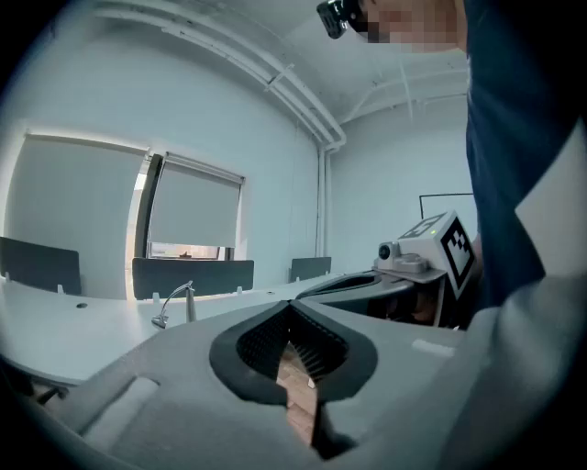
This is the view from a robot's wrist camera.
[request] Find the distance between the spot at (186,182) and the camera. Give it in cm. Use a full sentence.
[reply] The camera is separated from the spot at (186,182) by 89.7 cm.
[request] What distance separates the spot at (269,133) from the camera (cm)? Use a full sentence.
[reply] Measured from the camera, the spot at (269,133) is 128.2 cm away.
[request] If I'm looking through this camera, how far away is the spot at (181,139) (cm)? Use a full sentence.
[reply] The camera is separated from the spot at (181,139) by 69.9 cm.
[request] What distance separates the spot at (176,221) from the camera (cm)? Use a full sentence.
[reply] The estimated depth of the spot at (176,221) from the camera is 85.4 cm.
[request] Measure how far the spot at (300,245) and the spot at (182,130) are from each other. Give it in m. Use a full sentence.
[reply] Taking depth into account, the spot at (300,245) and the spot at (182,130) are 1.542 m apart.
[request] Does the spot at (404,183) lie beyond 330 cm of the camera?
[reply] nope
